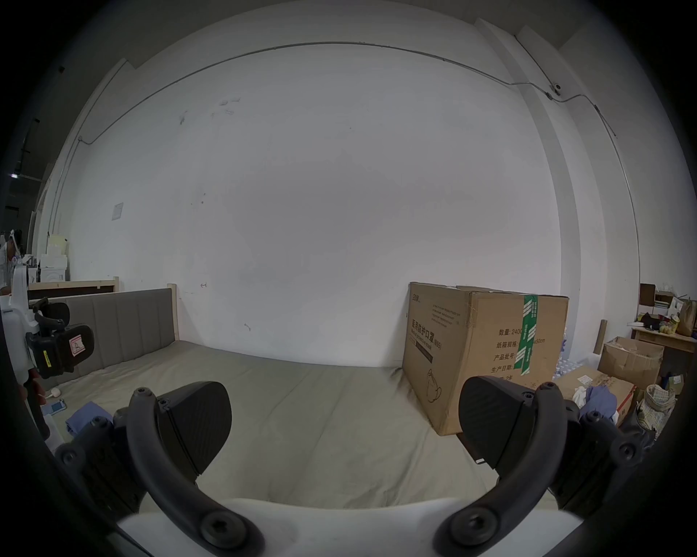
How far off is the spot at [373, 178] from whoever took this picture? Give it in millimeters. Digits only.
1097
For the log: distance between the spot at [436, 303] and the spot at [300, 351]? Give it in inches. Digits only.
30.9
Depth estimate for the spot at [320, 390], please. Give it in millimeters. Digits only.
818
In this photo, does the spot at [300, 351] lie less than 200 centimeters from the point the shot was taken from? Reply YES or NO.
YES.
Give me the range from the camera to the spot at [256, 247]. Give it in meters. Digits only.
1.107
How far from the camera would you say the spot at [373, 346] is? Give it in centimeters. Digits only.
112.5
